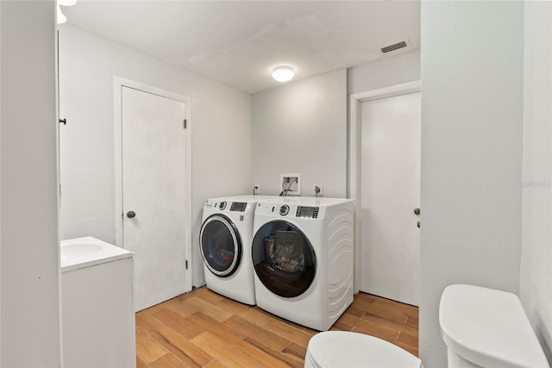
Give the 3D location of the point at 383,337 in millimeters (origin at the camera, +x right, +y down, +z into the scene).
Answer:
(793, 1134, 1917)

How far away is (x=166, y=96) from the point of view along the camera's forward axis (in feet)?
8.03

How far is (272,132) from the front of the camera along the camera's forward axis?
10.5 feet

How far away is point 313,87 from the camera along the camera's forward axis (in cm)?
283

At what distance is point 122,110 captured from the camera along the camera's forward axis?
216 cm

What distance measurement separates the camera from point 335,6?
1.69 metres

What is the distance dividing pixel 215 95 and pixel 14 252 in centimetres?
280

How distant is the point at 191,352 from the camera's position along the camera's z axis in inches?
69.1

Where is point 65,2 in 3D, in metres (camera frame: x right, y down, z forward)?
(-1.01, -0.87, 1.24)

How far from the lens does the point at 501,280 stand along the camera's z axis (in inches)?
34.6

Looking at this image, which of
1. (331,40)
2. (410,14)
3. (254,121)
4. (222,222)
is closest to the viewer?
(410,14)

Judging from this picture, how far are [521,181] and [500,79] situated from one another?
348 mm

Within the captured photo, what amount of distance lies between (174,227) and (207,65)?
5.32ft

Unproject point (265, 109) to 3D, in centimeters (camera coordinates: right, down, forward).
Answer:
(-14, -94, 326)

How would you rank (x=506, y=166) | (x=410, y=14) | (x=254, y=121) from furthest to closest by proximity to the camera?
(x=254, y=121), (x=410, y=14), (x=506, y=166)

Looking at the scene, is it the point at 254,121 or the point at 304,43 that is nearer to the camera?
the point at 304,43

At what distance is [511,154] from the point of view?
86 cm

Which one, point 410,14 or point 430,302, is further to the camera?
point 410,14

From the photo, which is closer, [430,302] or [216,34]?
[430,302]

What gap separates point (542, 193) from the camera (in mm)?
663

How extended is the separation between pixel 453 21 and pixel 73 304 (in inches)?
81.0

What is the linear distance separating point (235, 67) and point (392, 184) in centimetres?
193

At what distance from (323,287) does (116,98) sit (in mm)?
2227
